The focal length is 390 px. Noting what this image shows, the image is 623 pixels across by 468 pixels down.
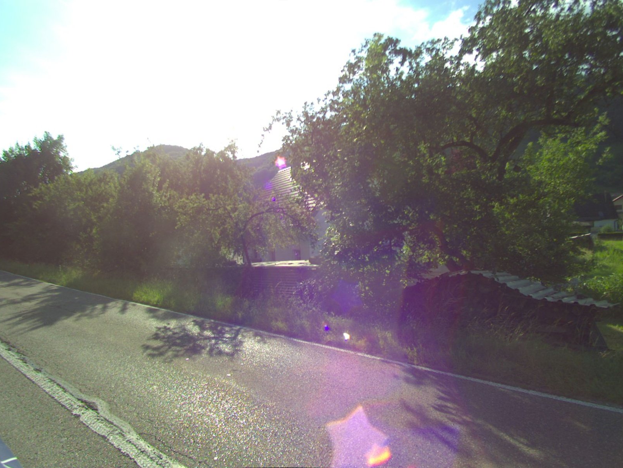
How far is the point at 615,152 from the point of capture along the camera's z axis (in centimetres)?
1004

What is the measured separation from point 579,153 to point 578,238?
266 centimetres

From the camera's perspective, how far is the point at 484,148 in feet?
31.1

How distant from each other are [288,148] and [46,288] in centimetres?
861

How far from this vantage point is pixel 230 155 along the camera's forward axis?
21554 mm

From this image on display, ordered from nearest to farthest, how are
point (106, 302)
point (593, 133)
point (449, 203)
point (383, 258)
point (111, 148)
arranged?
1. point (449, 203)
2. point (383, 258)
3. point (106, 302)
4. point (593, 133)
5. point (111, 148)

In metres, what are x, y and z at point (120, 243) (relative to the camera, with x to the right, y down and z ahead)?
(-7.43, 0.34, 14.69)

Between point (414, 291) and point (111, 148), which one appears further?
point (111, 148)

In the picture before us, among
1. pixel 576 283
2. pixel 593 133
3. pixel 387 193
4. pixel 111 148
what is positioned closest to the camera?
pixel 387 193

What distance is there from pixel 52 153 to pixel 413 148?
29463 millimetres

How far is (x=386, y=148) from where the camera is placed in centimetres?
706

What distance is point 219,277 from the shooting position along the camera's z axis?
12.2 meters

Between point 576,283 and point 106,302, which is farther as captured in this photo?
point 576,283

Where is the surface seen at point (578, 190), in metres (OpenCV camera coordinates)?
(5.98, -0.95, 9.18)

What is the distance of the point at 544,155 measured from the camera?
36.4 ft

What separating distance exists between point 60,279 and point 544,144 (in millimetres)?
15832

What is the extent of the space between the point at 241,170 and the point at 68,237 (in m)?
10.2

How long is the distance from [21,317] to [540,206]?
11.6 metres

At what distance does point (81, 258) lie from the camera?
72.3 feet

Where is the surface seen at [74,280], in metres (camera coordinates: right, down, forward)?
(-7.92, 1.52, 12.48)

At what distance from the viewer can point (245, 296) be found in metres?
9.68

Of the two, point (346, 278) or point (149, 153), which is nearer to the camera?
point (346, 278)

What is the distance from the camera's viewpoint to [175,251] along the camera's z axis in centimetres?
1386
